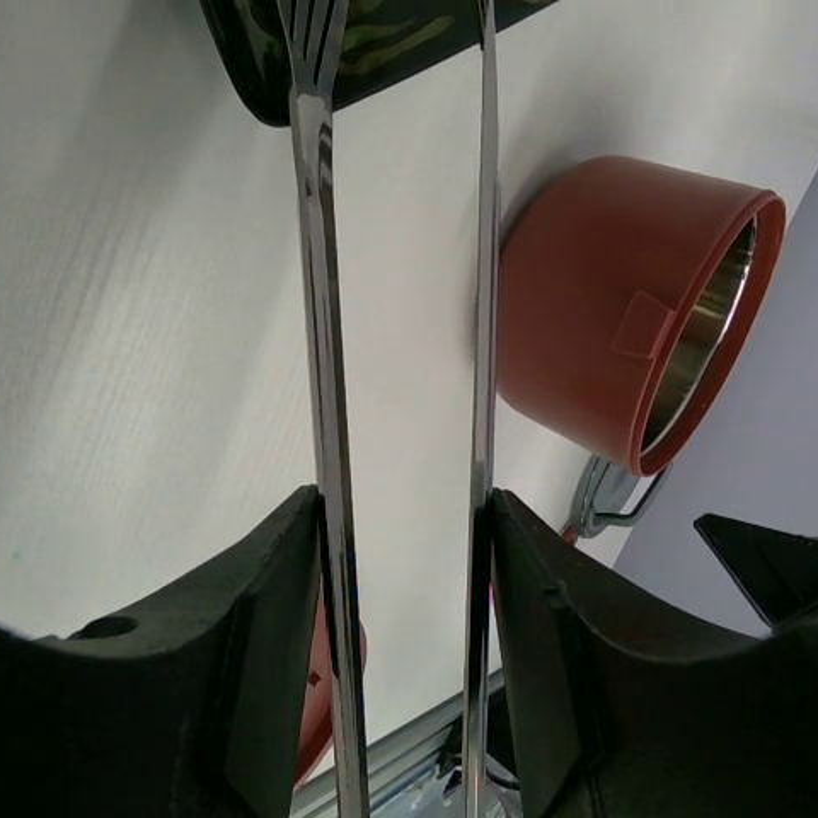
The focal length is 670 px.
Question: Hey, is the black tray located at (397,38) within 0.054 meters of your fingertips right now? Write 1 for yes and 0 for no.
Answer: 0

